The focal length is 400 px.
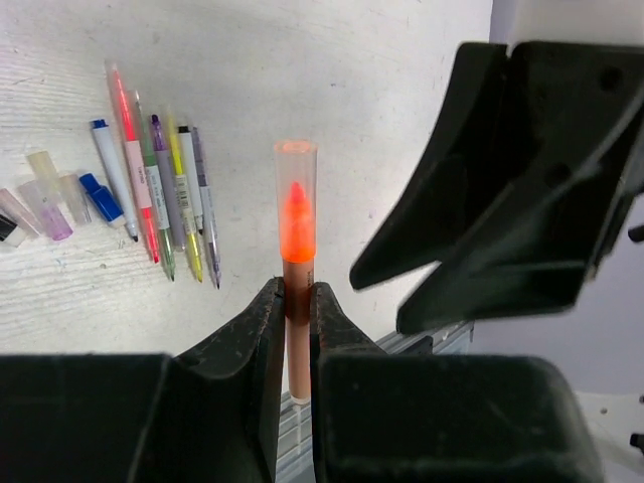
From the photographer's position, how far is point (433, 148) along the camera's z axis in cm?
18.0

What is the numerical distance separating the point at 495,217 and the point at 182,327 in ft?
0.910

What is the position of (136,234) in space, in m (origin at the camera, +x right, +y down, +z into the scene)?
(-0.131, -0.008, 0.291)

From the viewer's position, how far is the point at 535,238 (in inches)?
6.26

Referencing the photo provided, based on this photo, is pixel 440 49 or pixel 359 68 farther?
pixel 440 49

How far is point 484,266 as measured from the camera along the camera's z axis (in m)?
0.151

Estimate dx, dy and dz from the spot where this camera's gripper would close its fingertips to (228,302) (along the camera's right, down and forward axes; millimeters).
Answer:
(-75, 37, 223)

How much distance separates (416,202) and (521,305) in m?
0.063

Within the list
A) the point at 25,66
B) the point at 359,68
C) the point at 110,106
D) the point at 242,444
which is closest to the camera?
the point at 242,444

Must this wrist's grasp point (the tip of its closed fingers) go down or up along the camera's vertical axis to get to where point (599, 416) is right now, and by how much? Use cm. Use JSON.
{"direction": "down", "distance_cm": 15.5}

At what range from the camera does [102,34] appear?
256 mm

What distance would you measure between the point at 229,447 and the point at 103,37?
289 mm

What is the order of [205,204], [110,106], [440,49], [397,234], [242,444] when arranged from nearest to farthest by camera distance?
[242,444], [397,234], [110,106], [205,204], [440,49]

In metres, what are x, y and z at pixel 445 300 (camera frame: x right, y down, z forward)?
(0.050, 0.021, 0.149)

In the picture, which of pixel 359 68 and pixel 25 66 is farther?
pixel 359 68

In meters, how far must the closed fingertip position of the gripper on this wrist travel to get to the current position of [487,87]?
0.119

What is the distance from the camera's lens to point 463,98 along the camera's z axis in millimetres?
174

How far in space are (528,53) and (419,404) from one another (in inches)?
7.08

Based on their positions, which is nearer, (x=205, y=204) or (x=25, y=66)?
(x=25, y=66)

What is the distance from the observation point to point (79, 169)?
0.261 m

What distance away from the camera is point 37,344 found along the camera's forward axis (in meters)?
0.261

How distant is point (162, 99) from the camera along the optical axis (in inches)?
11.53

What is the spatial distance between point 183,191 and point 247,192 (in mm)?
69

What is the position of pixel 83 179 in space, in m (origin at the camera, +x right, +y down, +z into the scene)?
(-0.152, -0.043, 0.258)

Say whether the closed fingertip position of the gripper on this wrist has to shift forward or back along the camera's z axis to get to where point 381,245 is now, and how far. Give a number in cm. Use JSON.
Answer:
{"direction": "forward", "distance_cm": 2.6}

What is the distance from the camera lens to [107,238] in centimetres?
28.2

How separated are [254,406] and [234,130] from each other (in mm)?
315
